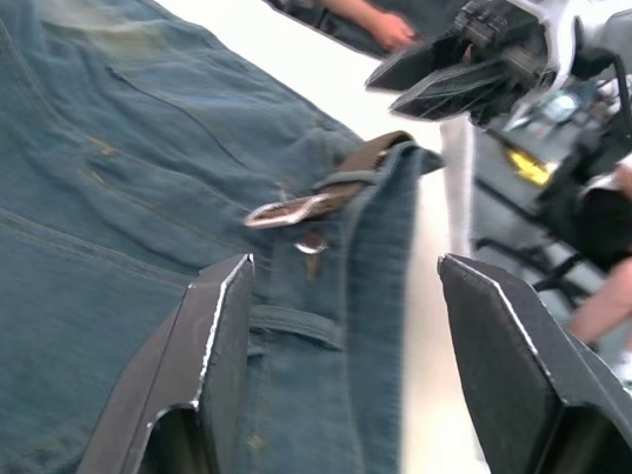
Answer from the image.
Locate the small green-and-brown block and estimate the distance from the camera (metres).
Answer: not visible
